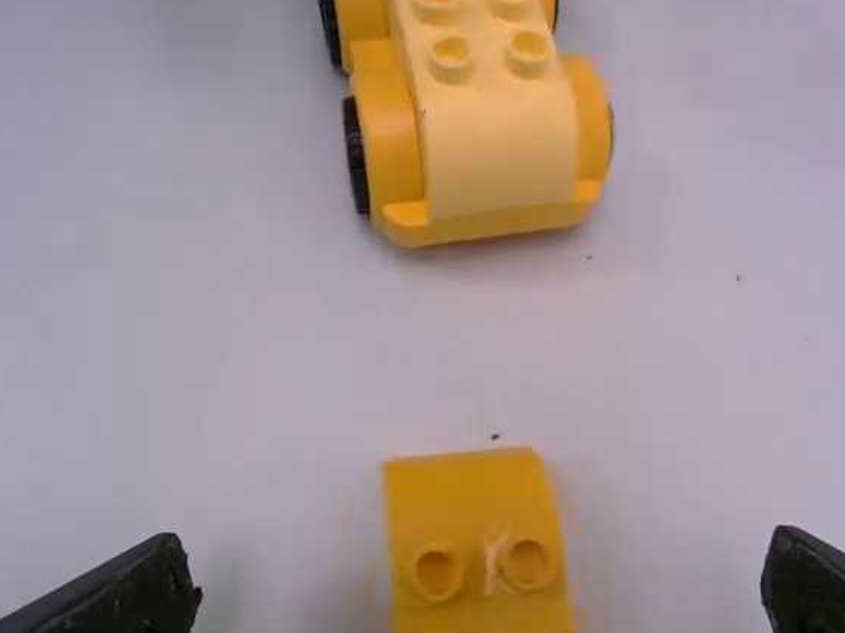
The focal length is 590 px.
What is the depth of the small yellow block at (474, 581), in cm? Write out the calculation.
True span ≈ 3.0 cm
Edge pixels: (391, 590), (567, 572)
Span in the image = √((567 - 391)² + (590 - 572)²) = 177 px
Depth = focal length · true span / span in the image = 590 · 3.0 / 177 = 10.0 cm
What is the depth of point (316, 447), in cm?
12.8
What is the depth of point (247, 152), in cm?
15.3
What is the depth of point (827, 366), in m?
0.149
